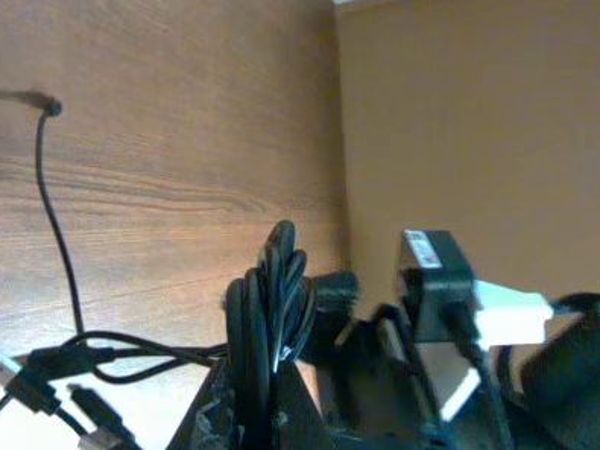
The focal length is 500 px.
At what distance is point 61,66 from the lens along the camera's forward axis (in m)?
0.350

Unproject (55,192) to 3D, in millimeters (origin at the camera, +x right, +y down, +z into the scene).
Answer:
(-175, -23, 342)

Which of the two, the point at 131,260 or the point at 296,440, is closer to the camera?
the point at 296,440

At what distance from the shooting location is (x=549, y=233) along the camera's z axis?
2.822 feet

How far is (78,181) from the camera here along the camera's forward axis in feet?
1.185

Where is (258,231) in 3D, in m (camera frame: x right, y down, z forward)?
(-0.054, 0.008, 0.631)

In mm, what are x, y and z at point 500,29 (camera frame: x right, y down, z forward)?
(358, -350, 893)

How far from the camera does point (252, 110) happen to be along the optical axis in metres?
0.632

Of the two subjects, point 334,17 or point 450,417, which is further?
point 334,17

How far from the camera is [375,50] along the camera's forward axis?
0.976 meters

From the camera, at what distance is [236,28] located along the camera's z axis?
59.9 centimetres

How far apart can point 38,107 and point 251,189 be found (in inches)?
12.35

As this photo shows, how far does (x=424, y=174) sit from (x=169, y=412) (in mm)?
661

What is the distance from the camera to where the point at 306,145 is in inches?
31.40

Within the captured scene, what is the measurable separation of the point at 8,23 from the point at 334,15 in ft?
2.504

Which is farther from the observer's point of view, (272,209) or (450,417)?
(272,209)

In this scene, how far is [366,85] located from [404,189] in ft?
0.720

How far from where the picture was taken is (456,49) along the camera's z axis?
3.020 feet

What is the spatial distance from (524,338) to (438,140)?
751mm

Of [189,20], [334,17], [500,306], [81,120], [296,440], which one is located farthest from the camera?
[334,17]

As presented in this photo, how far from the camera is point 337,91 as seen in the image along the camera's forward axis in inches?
38.06

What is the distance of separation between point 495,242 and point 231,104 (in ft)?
1.821

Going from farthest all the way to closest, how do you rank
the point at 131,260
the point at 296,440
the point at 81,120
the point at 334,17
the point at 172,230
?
the point at 334,17
the point at 172,230
the point at 131,260
the point at 81,120
the point at 296,440
